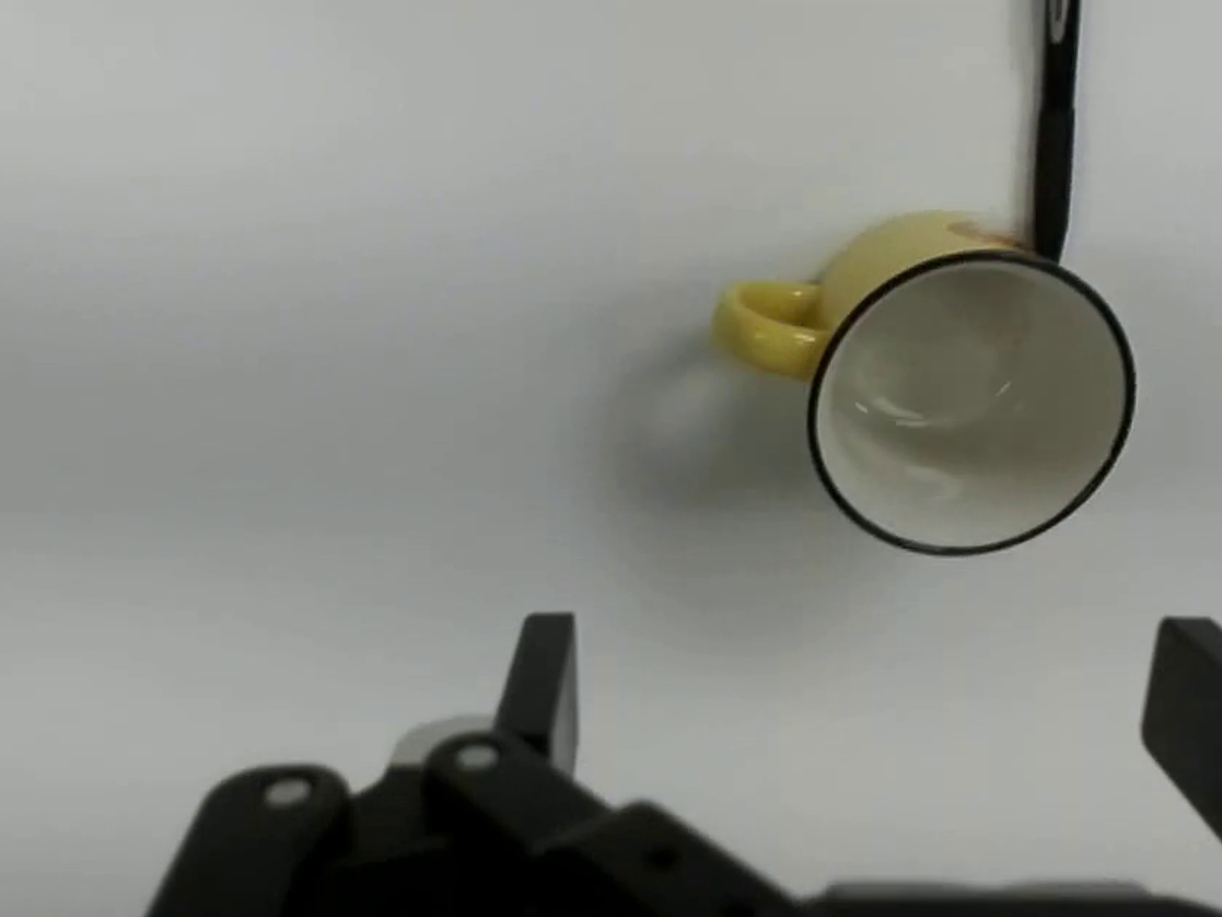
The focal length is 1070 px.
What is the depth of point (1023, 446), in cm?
37.6
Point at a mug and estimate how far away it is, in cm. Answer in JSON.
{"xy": [950, 339], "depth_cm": 38.7}
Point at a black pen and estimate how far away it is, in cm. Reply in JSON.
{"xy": [1048, 89], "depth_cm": 35.4}
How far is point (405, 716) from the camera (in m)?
0.51
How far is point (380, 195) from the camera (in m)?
0.39
